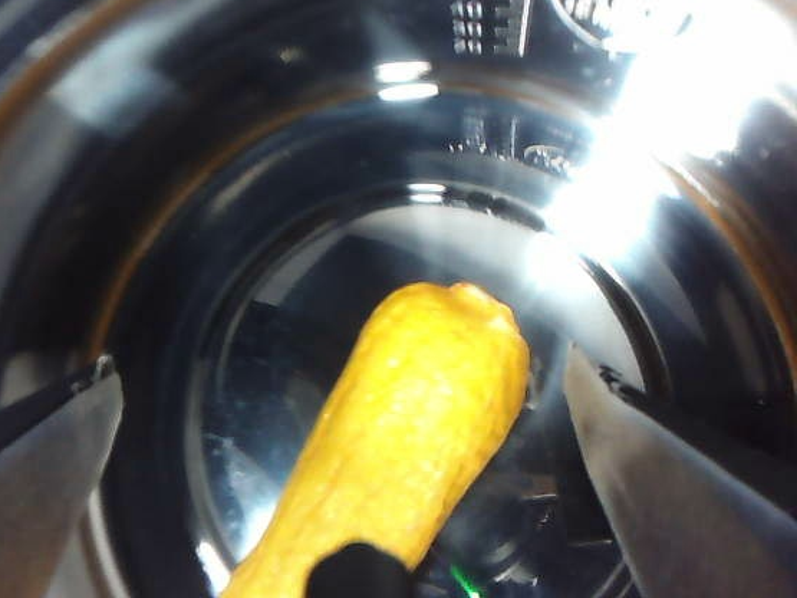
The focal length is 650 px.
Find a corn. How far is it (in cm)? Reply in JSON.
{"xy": [404, 434], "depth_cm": 14.0}
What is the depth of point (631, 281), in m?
0.187
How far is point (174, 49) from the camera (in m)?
0.145
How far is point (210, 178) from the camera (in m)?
0.185
